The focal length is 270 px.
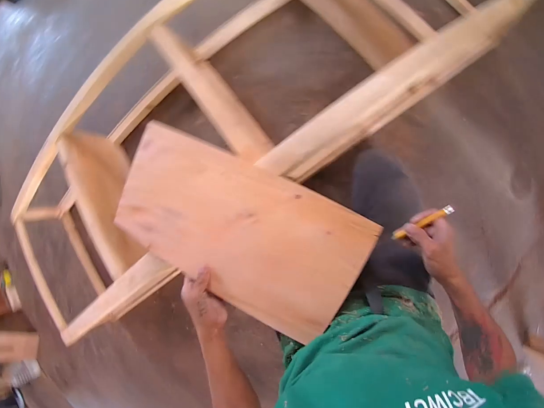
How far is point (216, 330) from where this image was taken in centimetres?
45.3

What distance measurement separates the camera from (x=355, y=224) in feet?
1.41

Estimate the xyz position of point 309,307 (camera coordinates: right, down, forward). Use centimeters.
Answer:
(6.5, 17.7, 44.6)

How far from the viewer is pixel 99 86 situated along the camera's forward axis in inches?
23.68

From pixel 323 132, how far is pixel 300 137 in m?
0.04

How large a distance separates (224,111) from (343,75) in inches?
15.72

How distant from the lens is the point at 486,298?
0.62 m

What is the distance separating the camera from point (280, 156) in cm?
48.0

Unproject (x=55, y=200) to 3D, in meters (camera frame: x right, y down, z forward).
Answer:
(-1.070, -0.030, 1.048)

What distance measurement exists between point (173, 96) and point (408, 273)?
863 mm

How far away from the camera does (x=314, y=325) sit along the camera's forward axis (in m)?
0.45

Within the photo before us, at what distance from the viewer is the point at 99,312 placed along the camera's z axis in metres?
0.62

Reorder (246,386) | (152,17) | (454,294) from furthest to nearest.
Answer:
(152,17)
(246,386)
(454,294)

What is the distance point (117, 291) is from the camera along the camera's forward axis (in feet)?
1.93

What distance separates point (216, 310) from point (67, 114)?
70.2cm

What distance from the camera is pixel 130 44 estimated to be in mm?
560

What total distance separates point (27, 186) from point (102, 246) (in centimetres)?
47.5

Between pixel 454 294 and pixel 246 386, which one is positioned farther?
pixel 246 386

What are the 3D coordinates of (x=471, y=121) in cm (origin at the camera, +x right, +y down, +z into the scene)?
(63.2, -26.6, 66.5)

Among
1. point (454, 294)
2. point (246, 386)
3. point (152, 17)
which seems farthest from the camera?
point (152, 17)

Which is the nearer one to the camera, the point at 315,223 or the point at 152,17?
the point at 315,223

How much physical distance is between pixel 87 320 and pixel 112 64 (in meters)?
0.75
